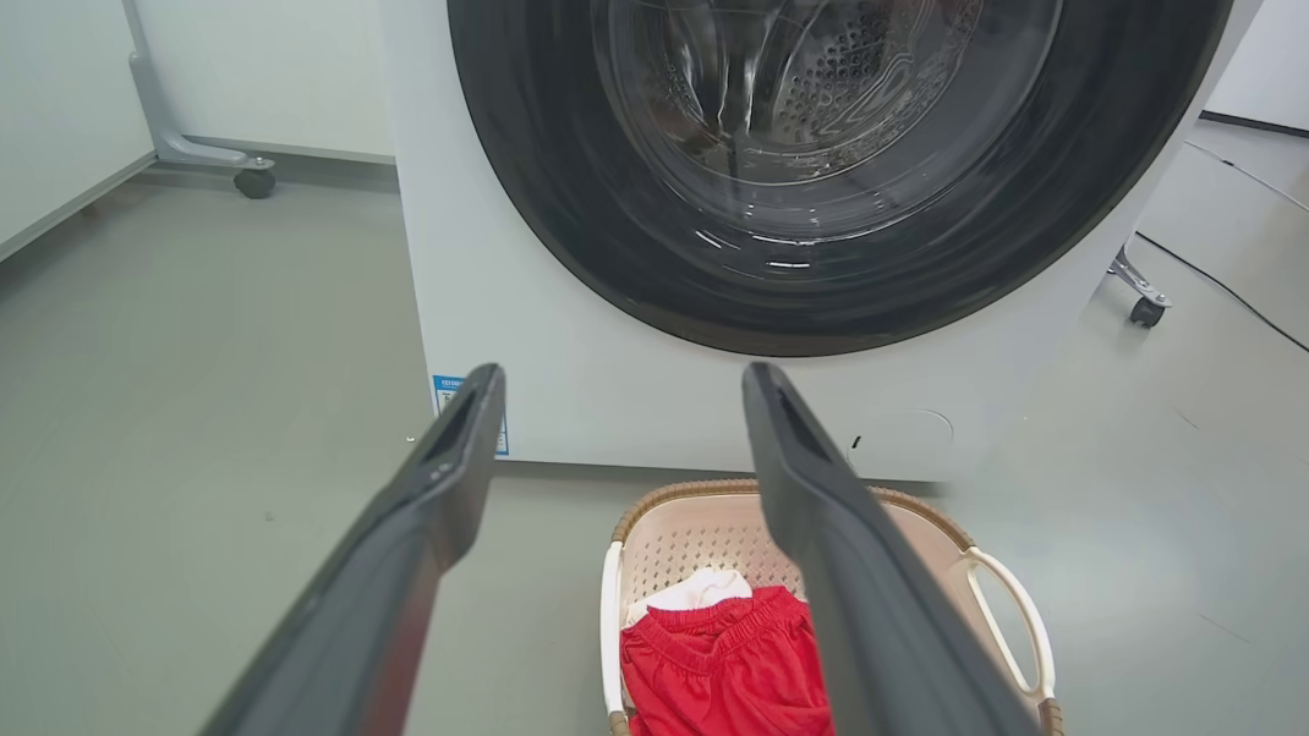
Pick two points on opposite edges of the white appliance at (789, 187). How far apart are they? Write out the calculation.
Real size ≈ 57.6 cm
Edge pixels: (401, 187), (1151, 187)
Size in pixels = 1151 - 401 = 750 px
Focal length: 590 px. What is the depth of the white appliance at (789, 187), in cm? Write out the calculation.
Distance from the camera = focal length * real size / size in pixels = 590 * 57.6 / 750 = 45.3 cm
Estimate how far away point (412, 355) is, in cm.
79.9
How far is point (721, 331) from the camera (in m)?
0.496
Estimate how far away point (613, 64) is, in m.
0.402
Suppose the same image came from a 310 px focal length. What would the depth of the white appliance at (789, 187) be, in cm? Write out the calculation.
Distance from the camera = focal length * real size / size in pixels = 310 * 57.6 / 750 = 23.8 cm
